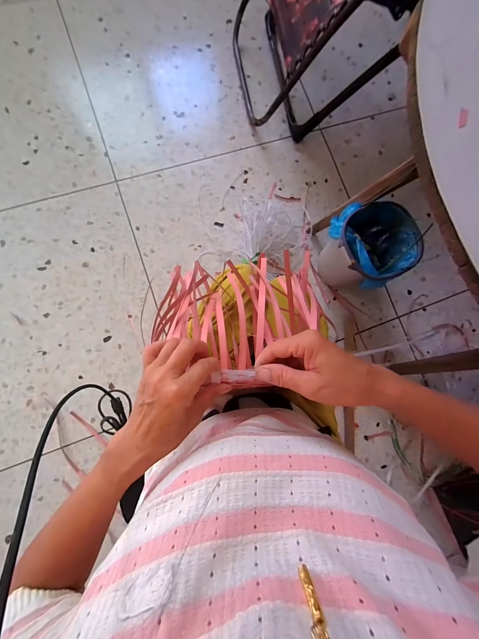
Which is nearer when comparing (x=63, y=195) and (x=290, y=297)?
(x=290, y=297)

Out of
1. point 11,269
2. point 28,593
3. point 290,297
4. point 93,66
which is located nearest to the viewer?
point 28,593

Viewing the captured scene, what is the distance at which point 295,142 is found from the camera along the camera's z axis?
996 millimetres

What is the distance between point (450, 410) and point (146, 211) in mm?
1015

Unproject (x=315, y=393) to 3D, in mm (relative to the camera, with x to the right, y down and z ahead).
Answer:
(72, 71, 221)

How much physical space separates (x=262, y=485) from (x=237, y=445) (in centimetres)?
4.1

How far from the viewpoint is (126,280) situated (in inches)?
33.45

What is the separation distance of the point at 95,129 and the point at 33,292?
686 mm

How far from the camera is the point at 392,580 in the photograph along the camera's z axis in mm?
163

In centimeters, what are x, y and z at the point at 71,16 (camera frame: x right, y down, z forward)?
(-70.7, -127.5, 97.3)

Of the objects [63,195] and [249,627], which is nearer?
[249,627]

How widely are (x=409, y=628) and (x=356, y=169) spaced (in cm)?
127.0

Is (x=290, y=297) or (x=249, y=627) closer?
(x=249, y=627)

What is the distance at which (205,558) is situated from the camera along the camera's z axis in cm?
16.6

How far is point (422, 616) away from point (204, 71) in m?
1.546

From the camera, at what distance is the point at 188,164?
3.082 feet

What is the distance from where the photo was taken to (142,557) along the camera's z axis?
0.177 metres

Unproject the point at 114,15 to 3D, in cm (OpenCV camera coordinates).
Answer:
(-53.2, -129.4, 98.4)

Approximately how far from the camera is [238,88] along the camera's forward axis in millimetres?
1003

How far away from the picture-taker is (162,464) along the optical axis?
1.030 ft

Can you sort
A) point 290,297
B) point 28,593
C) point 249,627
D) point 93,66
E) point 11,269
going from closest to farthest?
point 249,627
point 28,593
point 290,297
point 11,269
point 93,66

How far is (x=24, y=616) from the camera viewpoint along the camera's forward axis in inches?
7.79

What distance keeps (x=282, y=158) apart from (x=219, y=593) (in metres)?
1.223
